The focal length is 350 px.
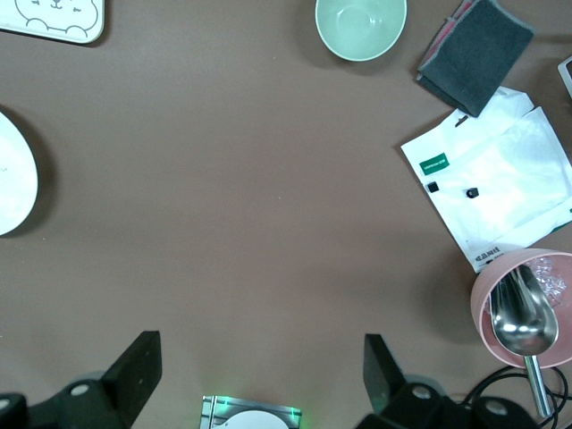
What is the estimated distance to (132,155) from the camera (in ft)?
1.805

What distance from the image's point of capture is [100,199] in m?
0.569

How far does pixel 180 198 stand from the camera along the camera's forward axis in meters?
0.568

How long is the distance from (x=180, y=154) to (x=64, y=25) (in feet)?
0.792

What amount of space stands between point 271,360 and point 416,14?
622 millimetres

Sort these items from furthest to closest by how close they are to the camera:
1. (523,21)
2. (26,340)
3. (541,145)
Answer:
1. (26,340)
2. (541,145)
3. (523,21)

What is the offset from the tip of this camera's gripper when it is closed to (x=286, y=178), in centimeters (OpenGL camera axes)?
(0.8, 12.0, -39.5)

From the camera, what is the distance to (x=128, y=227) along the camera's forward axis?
22.88 inches

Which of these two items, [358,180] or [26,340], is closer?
[358,180]

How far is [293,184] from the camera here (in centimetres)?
56.1

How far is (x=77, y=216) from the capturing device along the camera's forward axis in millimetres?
577

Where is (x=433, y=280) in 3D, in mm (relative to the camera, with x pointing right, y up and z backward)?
(254, -113, -604)

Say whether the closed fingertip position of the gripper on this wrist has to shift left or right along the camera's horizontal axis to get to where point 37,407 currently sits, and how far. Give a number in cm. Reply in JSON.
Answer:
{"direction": "left", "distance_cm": 6.6}

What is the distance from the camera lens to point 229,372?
65.4cm

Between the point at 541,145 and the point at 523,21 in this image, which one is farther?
the point at 541,145

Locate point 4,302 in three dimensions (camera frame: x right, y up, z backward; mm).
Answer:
(-511, -156, -618)

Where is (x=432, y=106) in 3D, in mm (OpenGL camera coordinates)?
(221, 168, -530)

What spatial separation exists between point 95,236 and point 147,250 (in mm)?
92

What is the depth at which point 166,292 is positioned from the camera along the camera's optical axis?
24.09 inches

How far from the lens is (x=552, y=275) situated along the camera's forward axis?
1.865 feet

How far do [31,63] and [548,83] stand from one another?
2.565 ft

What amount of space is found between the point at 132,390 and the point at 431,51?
0.553 meters

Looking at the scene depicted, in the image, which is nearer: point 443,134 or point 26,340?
point 443,134

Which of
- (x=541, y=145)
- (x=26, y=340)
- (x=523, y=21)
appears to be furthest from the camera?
(x=26, y=340)

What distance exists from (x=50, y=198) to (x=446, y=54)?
0.661 metres

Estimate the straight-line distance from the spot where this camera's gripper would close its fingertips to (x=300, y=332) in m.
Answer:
0.492

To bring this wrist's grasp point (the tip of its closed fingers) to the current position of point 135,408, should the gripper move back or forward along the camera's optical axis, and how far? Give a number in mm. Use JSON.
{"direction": "back", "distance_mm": 38}
